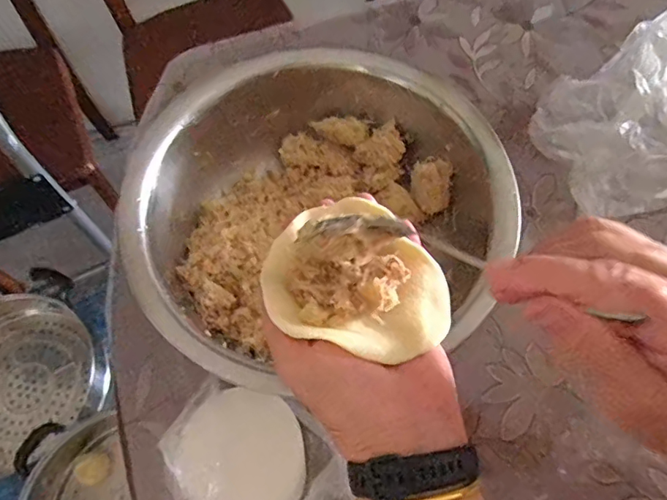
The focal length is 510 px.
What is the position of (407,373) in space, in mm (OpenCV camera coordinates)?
(39, 64, 263)

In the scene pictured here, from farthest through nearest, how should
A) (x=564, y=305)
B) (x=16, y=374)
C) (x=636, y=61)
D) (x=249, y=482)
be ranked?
(x=16, y=374) → (x=636, y=61) → (x=249, y=482) → (x=564, y=305)

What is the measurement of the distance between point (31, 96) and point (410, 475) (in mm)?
1281

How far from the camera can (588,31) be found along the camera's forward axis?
65.1 cm

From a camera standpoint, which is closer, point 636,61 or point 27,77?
point 636,61

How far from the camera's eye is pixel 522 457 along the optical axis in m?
0.43

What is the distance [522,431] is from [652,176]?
30.3 cm

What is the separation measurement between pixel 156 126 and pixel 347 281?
0.954 feet

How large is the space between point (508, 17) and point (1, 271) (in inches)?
47.59

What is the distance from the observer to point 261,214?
1.537 ft

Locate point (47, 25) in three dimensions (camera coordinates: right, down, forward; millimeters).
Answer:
(-632, -496, 1121)

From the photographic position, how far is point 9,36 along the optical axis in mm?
1091

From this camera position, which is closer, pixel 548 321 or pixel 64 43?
pixel 548 321

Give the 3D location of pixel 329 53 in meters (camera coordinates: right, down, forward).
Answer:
(-0.004, -0.189, 0.488)

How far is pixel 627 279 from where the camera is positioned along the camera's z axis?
200 mm

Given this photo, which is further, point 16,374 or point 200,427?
point 16,374

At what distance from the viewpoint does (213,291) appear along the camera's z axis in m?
0.43

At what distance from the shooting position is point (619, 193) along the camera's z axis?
52.9 cm

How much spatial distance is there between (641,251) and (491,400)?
26.8 cm

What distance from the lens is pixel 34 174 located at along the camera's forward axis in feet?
2.65

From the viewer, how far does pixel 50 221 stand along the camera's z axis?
49.61 inches

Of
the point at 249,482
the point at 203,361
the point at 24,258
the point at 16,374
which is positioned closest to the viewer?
the point at 203,361

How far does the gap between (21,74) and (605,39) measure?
117.2cm
